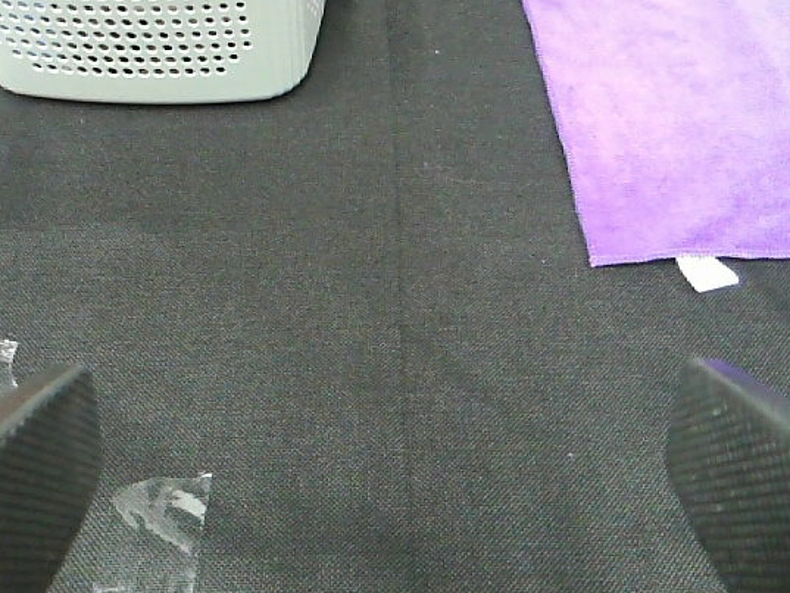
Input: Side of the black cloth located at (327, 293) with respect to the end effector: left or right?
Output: left
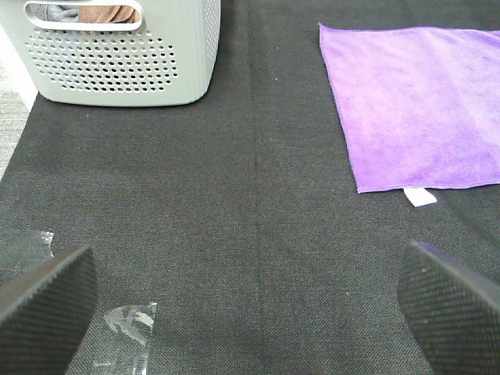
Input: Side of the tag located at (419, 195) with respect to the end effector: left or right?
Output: right
